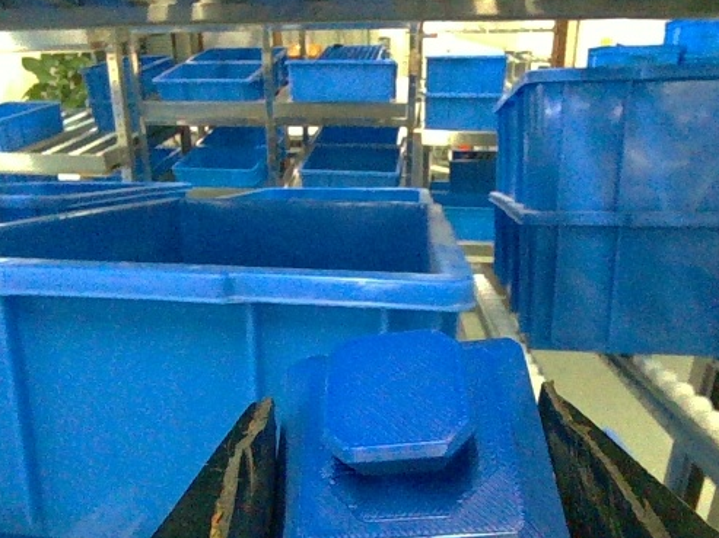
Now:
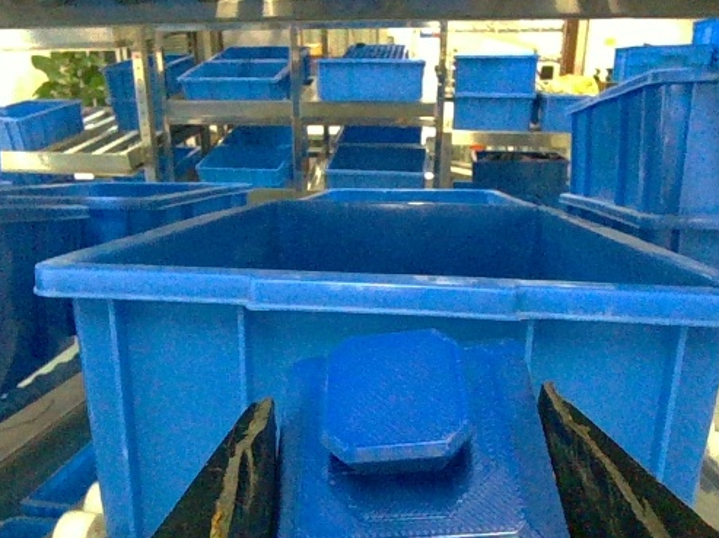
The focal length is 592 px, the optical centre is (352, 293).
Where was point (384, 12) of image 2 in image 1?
[309, 15]
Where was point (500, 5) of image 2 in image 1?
[422, 7]
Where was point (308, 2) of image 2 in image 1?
[237, 5]
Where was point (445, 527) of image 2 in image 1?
moved
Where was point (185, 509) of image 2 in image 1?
on the gripper
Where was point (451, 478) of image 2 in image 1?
on the gripper
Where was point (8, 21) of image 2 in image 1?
out of view
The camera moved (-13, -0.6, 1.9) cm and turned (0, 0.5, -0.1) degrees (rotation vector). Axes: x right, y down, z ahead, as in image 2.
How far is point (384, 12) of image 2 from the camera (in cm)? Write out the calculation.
In image 1: (309, 15)
Lens distortion: small
Without the rotation = (309, 15) rotated by (0, -0.5, 0.1) degrees = (304, 15)
Shift in x = 304 - 384 = -80 px
Pixels from centre = 304 - 352 = -48 px
Depth = (focal length · move right - pixels from centre · move ahead) / shift = (592 · (-13) - (-48) · 1.9) / (-80) = (-7696 - (-91.2)) / (-80) = -7604.8 / (-80) = 95.1 cm
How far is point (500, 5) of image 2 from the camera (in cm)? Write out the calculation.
In image 1: (422, 7)
Lens distortion: small
Without the rotation = (422, 7) rotated by (0, -0.5, 0.1) degrees = (417, 7)
Shift in x = 417 - 500 = -83 px
Pixels from centre = 417 - 352 = 65 px
Depth = (focal length · move right - pixels from centre · move ahead) / shift = (592 · (-13) - 65 · 1.9) / (-83) = (-7696 - 123.5) / (-83) = -7819.5 / (-83) = 94.2 cm
